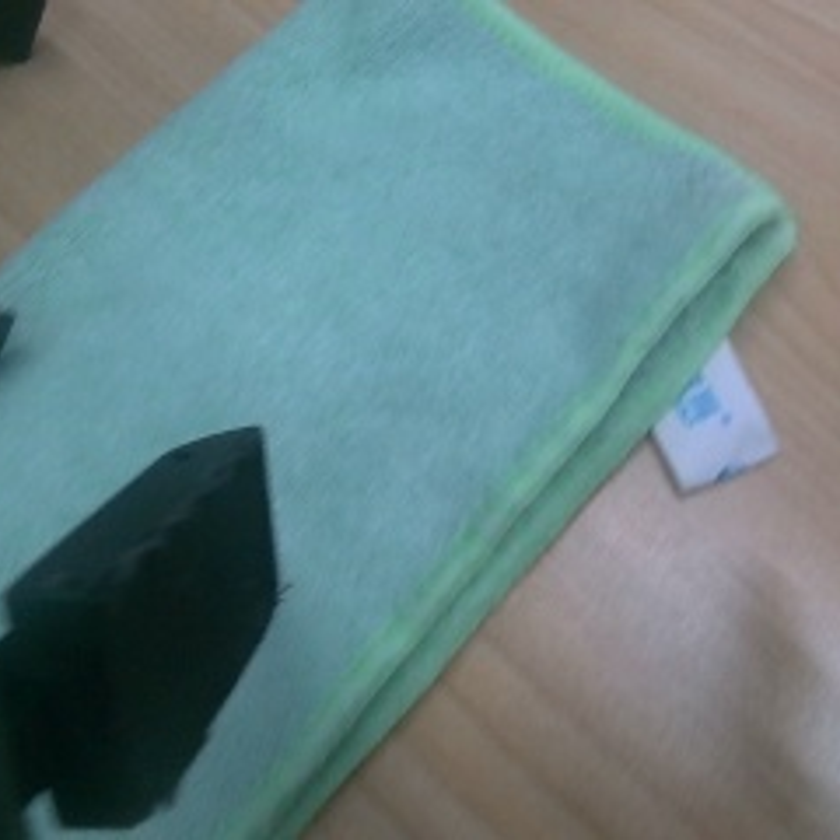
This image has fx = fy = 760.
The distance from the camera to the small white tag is 6 in.
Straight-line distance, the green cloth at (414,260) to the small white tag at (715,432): 3 in.
